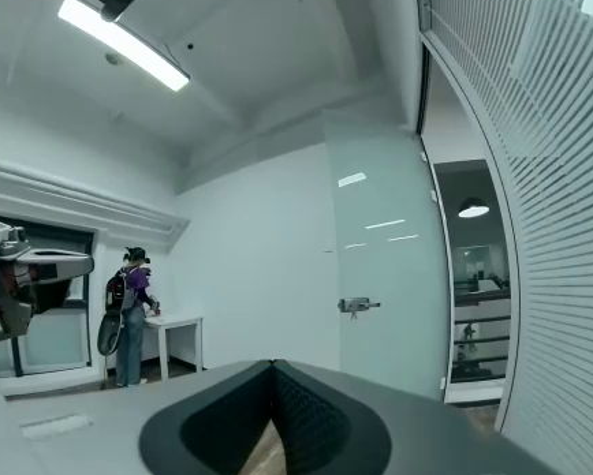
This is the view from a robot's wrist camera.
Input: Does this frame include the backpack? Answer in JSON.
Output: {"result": true}
